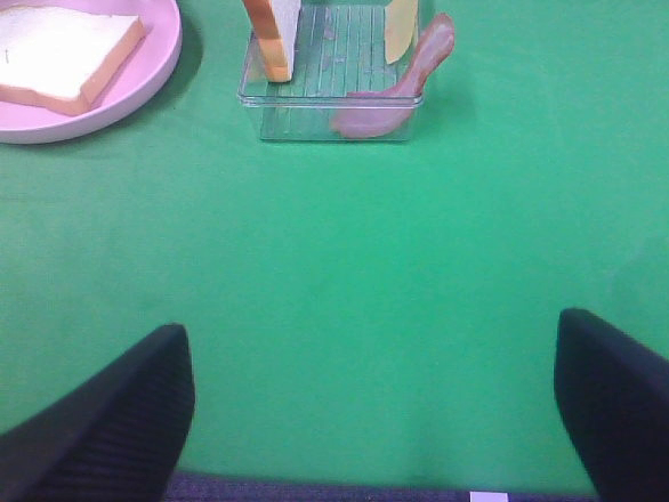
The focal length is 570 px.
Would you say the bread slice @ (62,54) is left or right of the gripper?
left
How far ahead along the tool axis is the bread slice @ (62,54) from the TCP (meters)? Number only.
0.374
